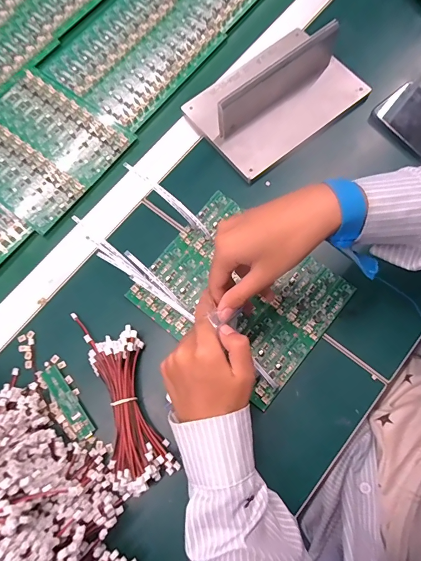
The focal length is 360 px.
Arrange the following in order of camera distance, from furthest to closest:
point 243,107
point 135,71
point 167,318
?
point 135,71 → point 243,107 → point 167,318

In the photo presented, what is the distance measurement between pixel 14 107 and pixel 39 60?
3.15 inches

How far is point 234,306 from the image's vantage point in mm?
296

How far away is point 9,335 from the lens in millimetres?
414

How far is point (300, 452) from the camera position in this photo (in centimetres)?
35.7

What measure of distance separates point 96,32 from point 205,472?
57.8 centimetres

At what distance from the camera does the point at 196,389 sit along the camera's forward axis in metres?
0.284

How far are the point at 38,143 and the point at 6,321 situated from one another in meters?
0.233

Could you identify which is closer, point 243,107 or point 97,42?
point 243,107

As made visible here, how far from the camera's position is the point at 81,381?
39.6cm

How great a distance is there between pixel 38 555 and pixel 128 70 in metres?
0.548

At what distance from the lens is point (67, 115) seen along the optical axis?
1.628ft

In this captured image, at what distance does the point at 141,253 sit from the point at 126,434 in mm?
199

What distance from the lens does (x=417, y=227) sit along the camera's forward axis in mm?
282

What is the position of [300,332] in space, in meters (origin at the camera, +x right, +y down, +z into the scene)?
(0.097, 0.056, 0.388)

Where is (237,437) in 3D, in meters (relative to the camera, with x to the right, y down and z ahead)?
(0.022, 0.129, 0.290)

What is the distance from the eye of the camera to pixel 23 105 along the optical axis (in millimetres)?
505

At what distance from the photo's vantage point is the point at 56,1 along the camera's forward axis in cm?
55.3

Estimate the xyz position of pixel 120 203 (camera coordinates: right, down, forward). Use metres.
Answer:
(-0.094, -0.080, 0.389)

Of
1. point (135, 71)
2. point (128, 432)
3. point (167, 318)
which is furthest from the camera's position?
point (135, 71)

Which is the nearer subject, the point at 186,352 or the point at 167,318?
the point at 186,352

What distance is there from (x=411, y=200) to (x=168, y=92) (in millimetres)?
358

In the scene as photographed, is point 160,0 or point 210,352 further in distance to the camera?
point 160,0
